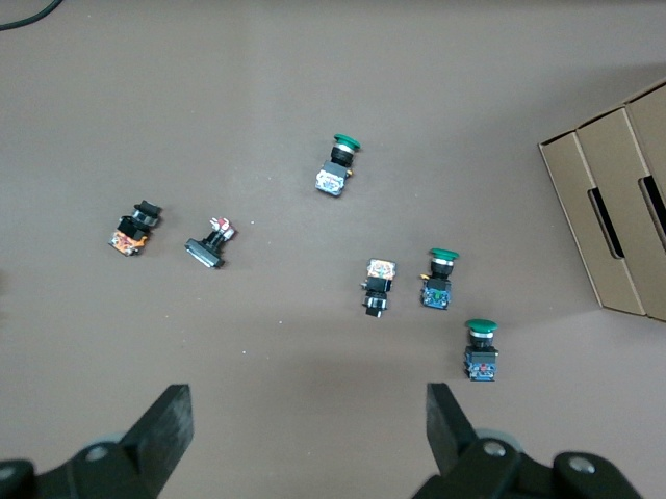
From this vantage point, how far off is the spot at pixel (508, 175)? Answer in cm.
Depth: 55.1 cm.

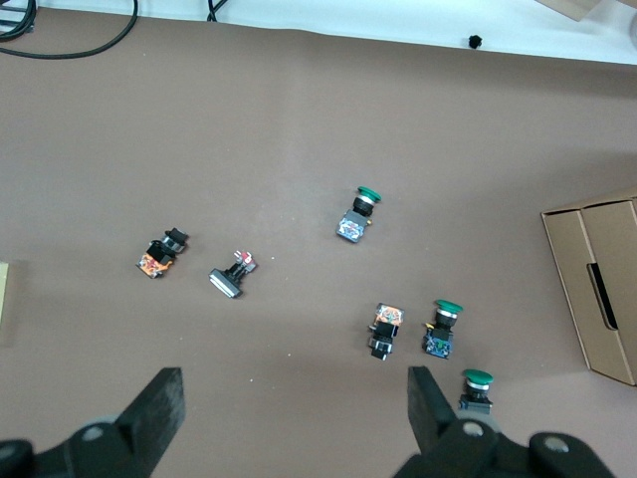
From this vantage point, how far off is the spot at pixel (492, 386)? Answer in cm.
Depth: 56.3 cm.

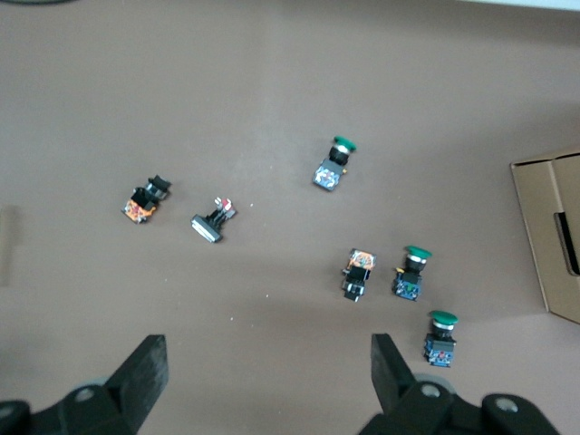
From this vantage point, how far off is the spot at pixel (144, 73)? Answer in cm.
Depth: 54.8 cm.

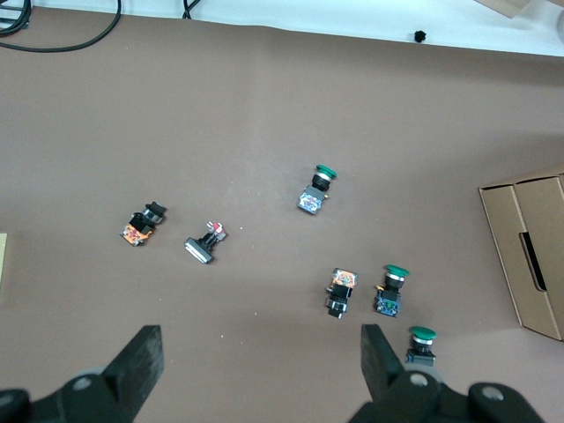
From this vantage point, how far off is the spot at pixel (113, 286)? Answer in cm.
Depth: 57.6 cm.

